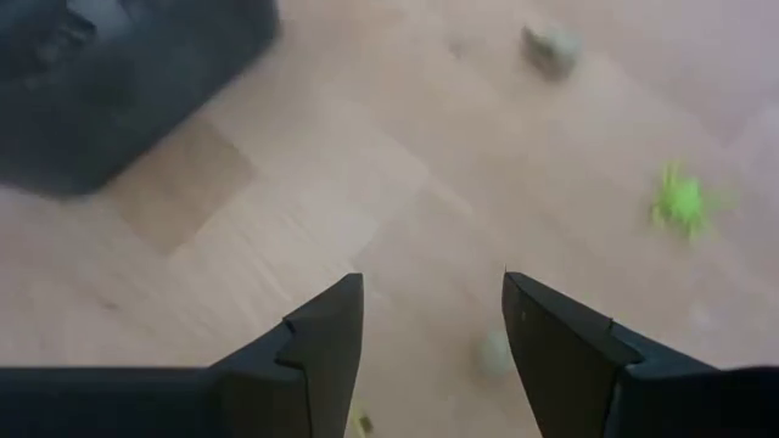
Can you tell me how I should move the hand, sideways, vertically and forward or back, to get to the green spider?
10.8 centimeters right, then 0.5 centimeters up, then 5.5 centimeters forward
